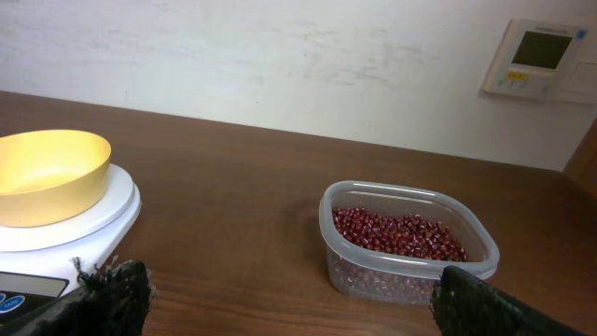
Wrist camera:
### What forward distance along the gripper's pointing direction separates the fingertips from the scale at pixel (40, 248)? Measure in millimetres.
approx. 132 millimetres

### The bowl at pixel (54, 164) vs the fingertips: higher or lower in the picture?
higher

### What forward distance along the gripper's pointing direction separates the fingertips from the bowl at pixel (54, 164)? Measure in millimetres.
approx. 226 millimetres

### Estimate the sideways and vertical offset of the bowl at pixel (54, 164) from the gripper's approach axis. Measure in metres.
left 0.266 metres, down 0.062 metres

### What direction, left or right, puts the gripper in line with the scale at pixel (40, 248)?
left

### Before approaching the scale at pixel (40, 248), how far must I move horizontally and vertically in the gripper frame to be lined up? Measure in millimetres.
left 221 millimetres, down 100 millimetres

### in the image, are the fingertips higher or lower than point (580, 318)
higher

